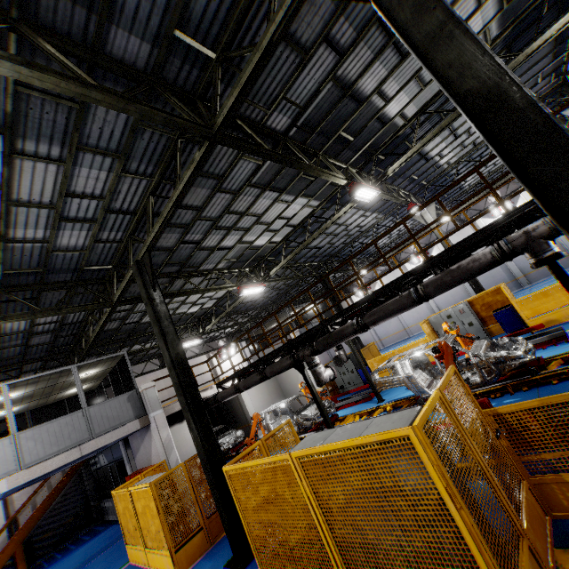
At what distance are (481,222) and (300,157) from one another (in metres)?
26.9

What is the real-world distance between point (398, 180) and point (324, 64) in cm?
942

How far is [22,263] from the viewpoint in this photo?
8102 mm

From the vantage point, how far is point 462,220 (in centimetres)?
2888

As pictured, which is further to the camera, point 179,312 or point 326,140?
point 179,312

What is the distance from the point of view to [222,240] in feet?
39.2

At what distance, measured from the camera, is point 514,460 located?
4.07m

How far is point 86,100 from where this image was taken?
4.16 m

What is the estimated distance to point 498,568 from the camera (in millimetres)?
2635

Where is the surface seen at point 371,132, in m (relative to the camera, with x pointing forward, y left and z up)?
(10.05, -3.06, 5.35)

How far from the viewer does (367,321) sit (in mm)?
8445

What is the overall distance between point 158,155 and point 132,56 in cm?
220

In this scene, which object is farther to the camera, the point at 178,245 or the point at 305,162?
the point at 178,245

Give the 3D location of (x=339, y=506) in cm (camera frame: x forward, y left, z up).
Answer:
(370, -71, -289)

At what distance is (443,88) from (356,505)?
4974 mm

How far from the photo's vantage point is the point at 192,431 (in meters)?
7.24

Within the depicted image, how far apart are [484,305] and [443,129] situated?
9.71 meters

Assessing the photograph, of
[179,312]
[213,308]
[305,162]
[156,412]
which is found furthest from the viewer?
[213,308]

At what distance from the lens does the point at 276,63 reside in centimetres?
623

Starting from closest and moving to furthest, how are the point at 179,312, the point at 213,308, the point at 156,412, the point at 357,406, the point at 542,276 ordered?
1. the point at 156,412
2. the point at 357,406
3. the point at 179,312
4. the point at 213,308
5. the point at 542,276

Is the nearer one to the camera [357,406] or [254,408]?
[357,406]

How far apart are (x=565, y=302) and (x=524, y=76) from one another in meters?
9.19

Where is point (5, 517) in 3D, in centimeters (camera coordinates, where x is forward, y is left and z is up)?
(1576, 1544, -1293)
